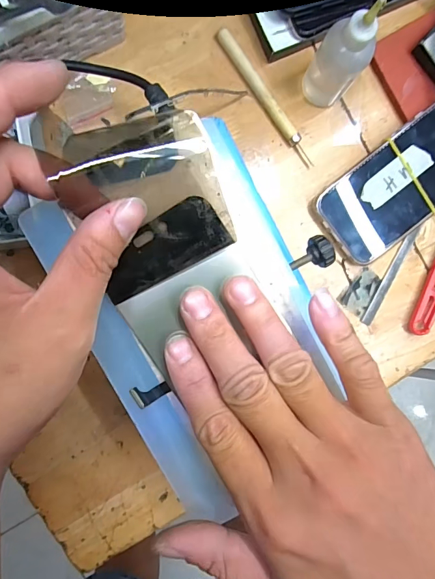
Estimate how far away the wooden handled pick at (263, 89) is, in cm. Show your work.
Edges: (218, 30), (311, 167)
Real size ~ 13.6 cm
Size in pixels = sqrt((311 - 218)**2 + (167 - 30)**2) = 166 px
Focal length ~ 380 px
Depth = focal length * real size / size in pixels = 380 * 13.6 / 166 = 31.1 cm
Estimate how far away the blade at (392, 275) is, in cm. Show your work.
Edges: (415, 228), (364, 324)
Real size ~ 9.6 cm
Size in pixels = sqrt((415 - 364)**2 + (324 - 228)**2) = 109 px
Depth = focal length * real size / size in pixels = 380 * 9.6 / 109 = 33.5 cm
